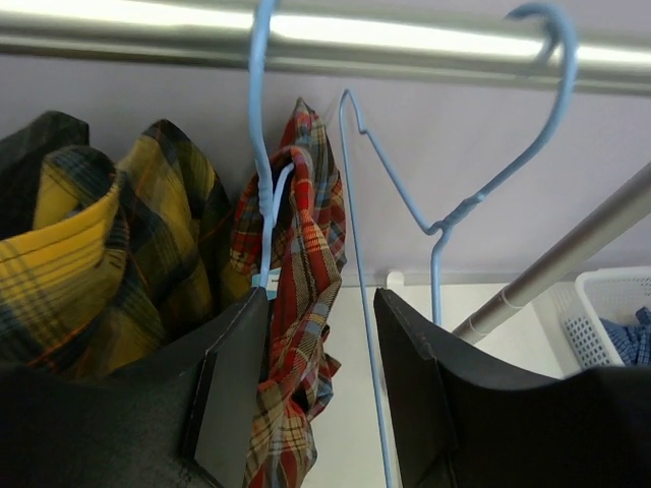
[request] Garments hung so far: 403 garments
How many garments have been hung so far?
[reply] 403 garments
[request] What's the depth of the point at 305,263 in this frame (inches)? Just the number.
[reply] 8.5
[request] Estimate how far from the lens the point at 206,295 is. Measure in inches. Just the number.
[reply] 14.3
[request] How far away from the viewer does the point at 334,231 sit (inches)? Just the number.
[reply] 21.3
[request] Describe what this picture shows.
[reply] A black two-fingered gripper reaches toward a metal clothes rail with light blue hangers, with yellow and red plaid fabric hanging on the left and a white basket at the right.
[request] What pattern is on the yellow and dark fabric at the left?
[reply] Plaid
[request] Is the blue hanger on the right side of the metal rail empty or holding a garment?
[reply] Empty
